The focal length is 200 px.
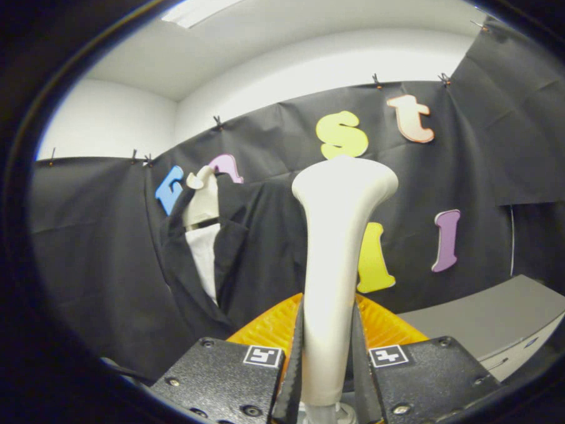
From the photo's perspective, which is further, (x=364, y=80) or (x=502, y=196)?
(x=364, y=80)

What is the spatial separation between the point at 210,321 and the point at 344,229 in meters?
0.417

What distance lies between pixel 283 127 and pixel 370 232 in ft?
2.075

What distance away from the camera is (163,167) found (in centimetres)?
104.0

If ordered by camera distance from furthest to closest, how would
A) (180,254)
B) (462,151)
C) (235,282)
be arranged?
(462,151) → (180,254) → (235,282)

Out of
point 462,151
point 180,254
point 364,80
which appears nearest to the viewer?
point 180,254

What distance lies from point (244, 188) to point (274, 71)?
4.367 ft

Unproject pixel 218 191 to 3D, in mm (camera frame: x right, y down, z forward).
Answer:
(-141, -51, 421)

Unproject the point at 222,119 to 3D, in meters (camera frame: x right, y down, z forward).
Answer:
(-0.373, -0.586, 0.987)

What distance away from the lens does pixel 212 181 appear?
0.450 metres

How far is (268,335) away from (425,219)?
2.448 feet

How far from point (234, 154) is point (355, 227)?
2.970 ft

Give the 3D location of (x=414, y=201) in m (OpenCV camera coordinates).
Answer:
(0.476, -0.046, 0.620)

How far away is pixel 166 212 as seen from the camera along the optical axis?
1.017m

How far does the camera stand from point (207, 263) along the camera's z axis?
0.406m

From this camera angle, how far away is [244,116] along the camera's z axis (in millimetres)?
908

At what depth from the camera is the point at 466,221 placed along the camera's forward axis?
0.533 metres

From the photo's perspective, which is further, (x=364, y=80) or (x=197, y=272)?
(x=364, y=80)

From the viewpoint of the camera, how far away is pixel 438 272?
1.916 ft

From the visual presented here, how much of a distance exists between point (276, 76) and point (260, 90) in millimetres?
166

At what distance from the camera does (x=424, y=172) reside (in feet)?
1.969

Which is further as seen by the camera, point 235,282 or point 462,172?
point 462,172

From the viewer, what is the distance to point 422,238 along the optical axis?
613 millimetres
